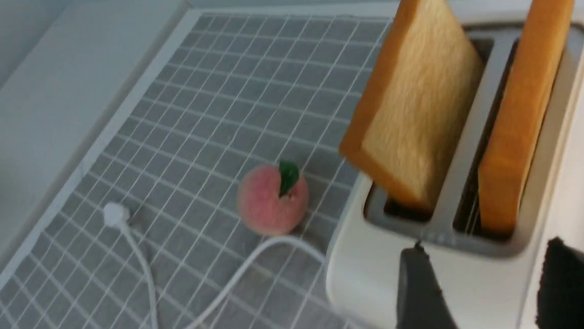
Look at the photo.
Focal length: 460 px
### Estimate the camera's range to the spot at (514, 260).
Approx. 22.2 cm.

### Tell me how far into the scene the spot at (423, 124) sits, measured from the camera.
Approx. 27.5 cm.

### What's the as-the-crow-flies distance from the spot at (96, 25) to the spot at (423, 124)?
Approx. 114.4 cm.

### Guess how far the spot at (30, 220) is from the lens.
Approx. 83.7 cm.

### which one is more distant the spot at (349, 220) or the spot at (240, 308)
The spot at (240, 308).

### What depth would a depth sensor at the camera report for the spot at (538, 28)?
Approx. 22.7 cm.

